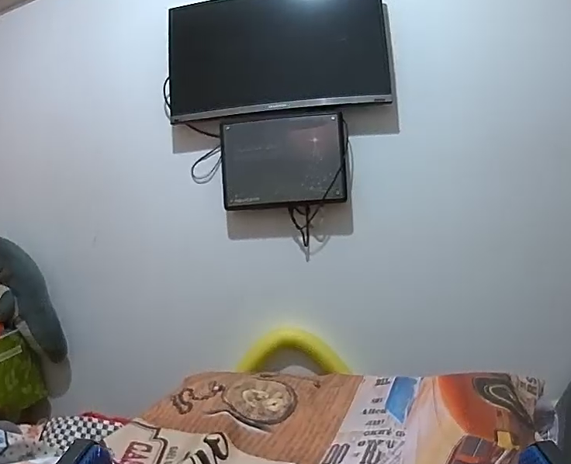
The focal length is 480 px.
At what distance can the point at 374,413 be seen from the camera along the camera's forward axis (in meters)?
0.72

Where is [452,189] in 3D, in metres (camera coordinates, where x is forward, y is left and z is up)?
(1.484, -0.533, 0.148)

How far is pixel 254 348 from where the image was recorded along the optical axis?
61.61 inches

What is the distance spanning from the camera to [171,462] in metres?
0.61

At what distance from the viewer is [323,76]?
1.46 meters

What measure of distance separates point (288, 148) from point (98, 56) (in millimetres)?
851

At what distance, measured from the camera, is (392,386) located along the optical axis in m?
0.79

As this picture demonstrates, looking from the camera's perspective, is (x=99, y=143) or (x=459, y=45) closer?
(x=459, y=45)

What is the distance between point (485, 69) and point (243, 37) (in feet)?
2.61

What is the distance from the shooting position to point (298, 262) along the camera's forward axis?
1564mm

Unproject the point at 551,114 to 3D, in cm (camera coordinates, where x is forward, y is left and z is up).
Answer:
(142.5, -88.8, 43.5)

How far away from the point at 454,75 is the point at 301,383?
3.774 ft

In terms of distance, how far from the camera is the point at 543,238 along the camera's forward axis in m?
1.44

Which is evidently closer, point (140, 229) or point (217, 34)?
point (217, 34)

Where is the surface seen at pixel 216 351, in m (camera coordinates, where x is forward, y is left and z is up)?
(1.609, 0.242, -0.408)

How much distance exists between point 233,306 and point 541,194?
3.639ft

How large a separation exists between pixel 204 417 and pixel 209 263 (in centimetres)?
91.4

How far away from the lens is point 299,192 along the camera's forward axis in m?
1.48

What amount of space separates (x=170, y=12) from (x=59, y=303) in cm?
113.8

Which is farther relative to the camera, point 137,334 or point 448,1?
point 137,334

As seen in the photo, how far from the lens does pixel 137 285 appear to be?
1.64m
